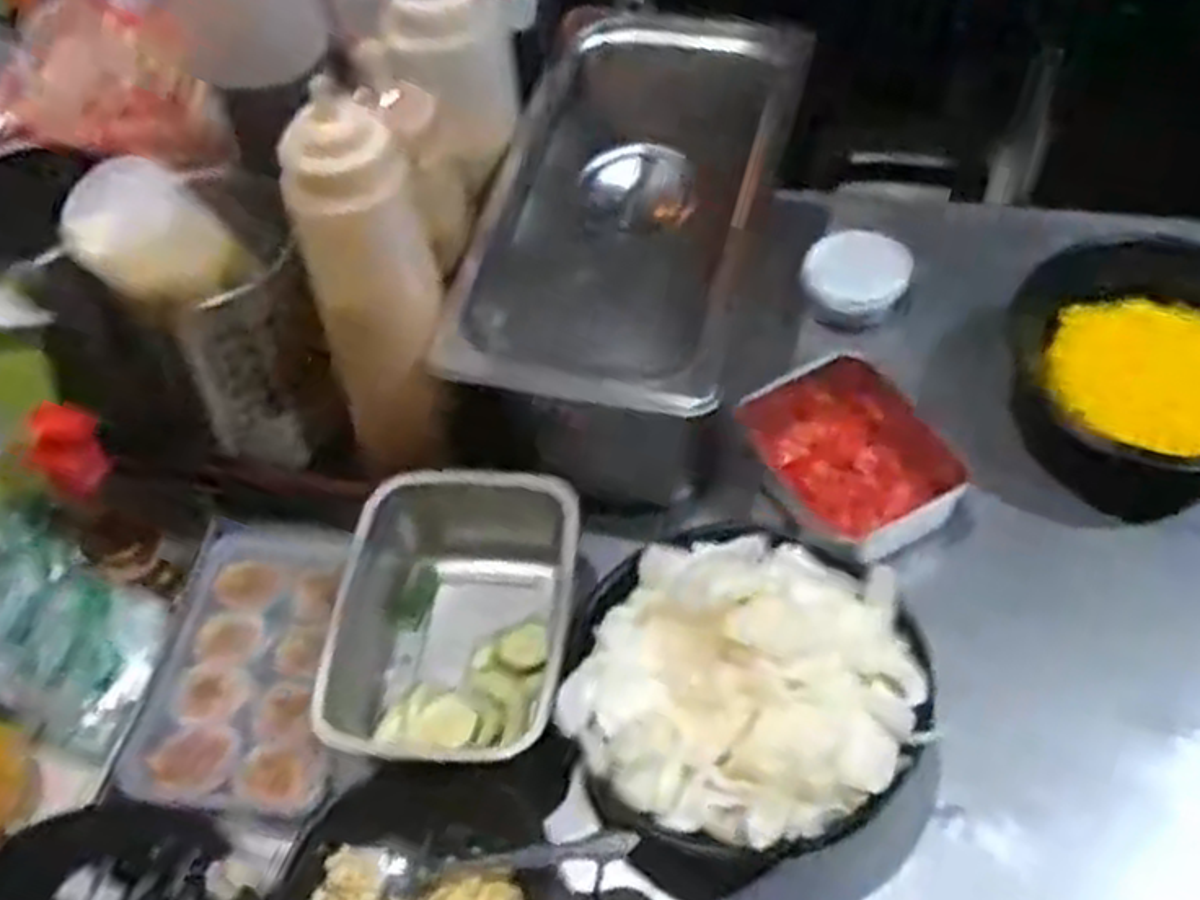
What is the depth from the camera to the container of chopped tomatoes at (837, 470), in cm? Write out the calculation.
Opposite edges: (780, 377), (921, 540)
Actual span parallel to the image plane ≈ 14.2 cm
Apparent span = √((921 - 780)² + (540 - 377)²) = 216 px
Focal length ≈ 1160 px
Distance = focal length × actual span / apparent span = 1160 × 14.2 / 216 = 76.3 cm
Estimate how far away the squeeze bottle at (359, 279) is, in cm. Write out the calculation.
Opposite edges: (315, 83), (430, 468)
Actual span parallel to the image plane ≈ 22.8 cm
Apparent span = √((430 - 315)² + (468 - 83)²) = 402 px
Distance = focal length × actual span / apparent span = 1160 × 22.8 / 402 = 65.8 cm
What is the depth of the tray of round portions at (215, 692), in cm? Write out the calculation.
Opposite edges: (235, 524), (235, 816)
Actual span parallel to the image plane ≈ 17.5 cm
Apparent span = 816 - 524 = 292 px
Distance = focal length × actual span / apparent span = 1160 × 17.5 / 292 = 69.5 cm
